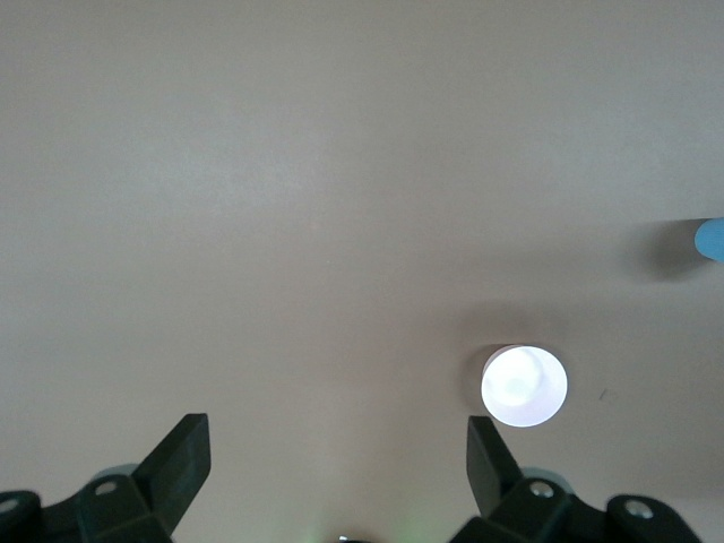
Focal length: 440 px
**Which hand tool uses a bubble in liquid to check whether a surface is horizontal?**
A spirit level

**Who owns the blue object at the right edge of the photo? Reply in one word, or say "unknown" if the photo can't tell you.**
Unknown

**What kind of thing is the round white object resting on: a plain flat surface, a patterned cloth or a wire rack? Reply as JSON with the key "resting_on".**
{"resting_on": "a plain flat surface"}

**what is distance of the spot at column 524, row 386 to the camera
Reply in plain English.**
The spot at column 524, row 386 has a depth from the camera of 65.0 centimeters.

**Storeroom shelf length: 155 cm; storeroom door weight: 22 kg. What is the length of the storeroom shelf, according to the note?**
155 cm

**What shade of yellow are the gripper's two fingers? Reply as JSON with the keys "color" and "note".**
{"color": "black", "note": "The gripper's fingers are not yellow; they are black."}

